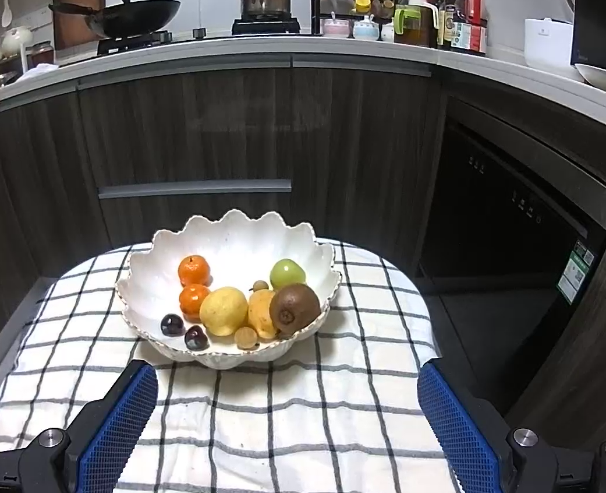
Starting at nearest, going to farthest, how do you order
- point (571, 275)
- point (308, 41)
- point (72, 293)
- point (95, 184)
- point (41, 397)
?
point (41, 397), point (571, 275), point (72, 293), point (308, 41), point (95, 184)

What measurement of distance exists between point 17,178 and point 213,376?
1046 millimetres

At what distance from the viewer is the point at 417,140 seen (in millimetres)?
911

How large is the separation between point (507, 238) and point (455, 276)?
0.259m

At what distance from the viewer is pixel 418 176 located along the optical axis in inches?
38.12

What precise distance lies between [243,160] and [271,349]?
690 millimetres

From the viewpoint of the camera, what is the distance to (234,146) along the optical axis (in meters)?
0.912

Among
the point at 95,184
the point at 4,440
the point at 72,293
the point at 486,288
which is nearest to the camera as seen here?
the point at 4,440

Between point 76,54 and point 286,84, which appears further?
point 76,54

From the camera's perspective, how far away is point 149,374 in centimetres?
10.1

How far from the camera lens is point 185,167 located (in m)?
0.934

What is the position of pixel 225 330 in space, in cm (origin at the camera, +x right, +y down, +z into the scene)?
(-8.9, 9.6, 39.9)

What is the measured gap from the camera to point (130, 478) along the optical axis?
258 millimetres

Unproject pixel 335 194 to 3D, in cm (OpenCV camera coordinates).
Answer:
(9.0, -14.5, 99.5)

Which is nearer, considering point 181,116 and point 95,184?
point 181,116

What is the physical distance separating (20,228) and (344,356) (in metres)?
1.217

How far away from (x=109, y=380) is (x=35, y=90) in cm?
90.7

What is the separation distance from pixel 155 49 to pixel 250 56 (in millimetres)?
239

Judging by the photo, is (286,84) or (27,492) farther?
(286,84)

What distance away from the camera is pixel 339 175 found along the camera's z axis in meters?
0.965

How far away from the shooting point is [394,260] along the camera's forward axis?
1.121 metres

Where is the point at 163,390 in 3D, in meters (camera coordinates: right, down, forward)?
(-0.155, 0.160, 0.357)

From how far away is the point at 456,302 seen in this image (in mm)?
824
